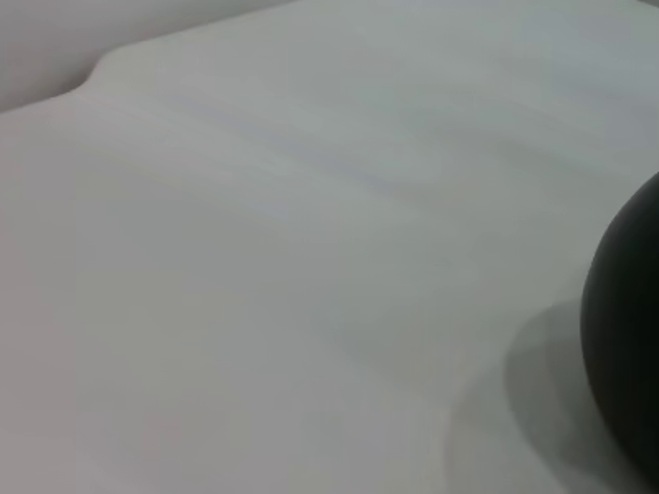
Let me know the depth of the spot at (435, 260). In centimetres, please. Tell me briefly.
The estimated depth of the spot at (435, 260) from the camera is 34.1 cm.
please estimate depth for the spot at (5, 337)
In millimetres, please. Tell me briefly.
Along the camera's viewing axis, the spot at (5, 337) is 277 mm out.
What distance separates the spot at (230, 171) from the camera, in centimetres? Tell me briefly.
The camera sees the spot at (230, 171) at a depth of 37.6 cm.
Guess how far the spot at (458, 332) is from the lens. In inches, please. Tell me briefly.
In this image, the depth of the spot at (458, 332) is roughly 12.0 in.
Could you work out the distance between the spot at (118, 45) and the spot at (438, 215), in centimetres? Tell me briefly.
The spot at (118, 45) and the spot at (438, 215) sit about 17.4 cm from each other.
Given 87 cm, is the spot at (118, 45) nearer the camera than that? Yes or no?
yes
